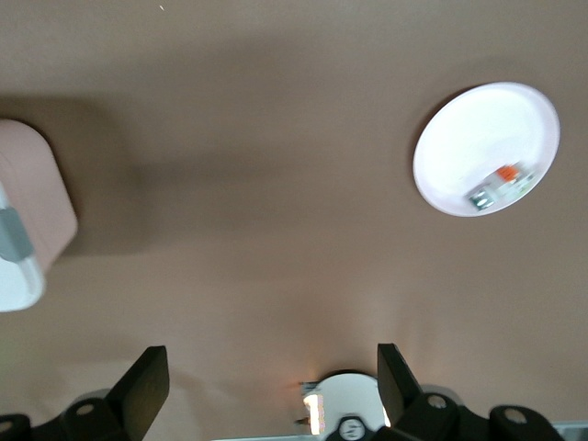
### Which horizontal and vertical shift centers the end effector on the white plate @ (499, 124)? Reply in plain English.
11.1 inches right and 6.0 inches up.

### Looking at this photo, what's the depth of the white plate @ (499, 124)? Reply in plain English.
18.2 inches.

